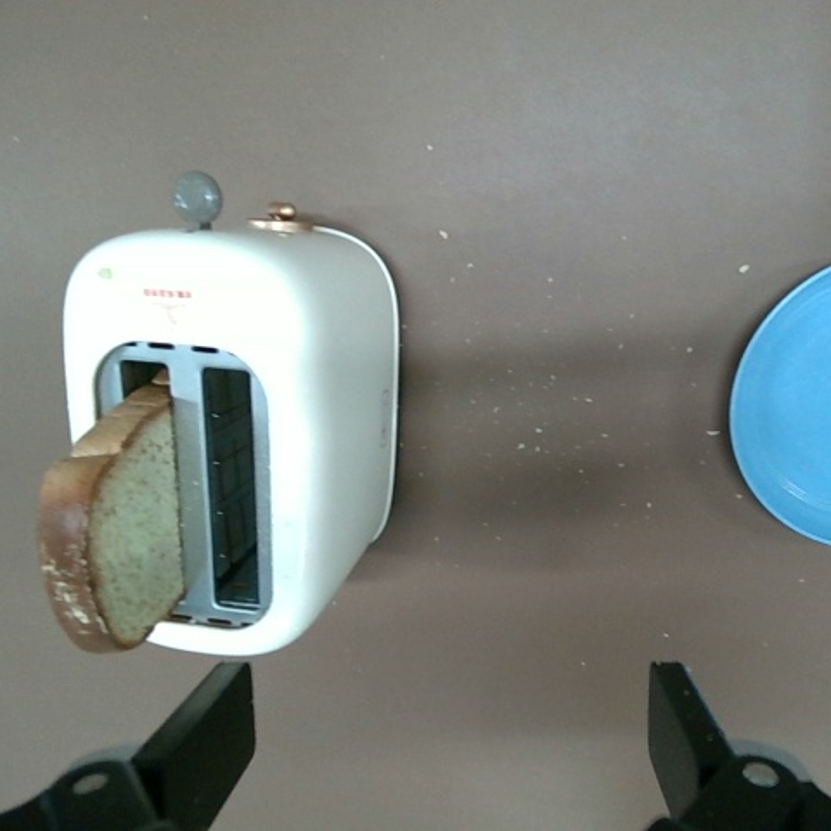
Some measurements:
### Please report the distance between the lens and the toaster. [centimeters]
31 cm

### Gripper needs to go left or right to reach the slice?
Left

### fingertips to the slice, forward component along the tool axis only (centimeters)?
12 cm

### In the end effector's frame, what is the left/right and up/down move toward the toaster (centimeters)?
Left: 9 cm, up: 10 cm

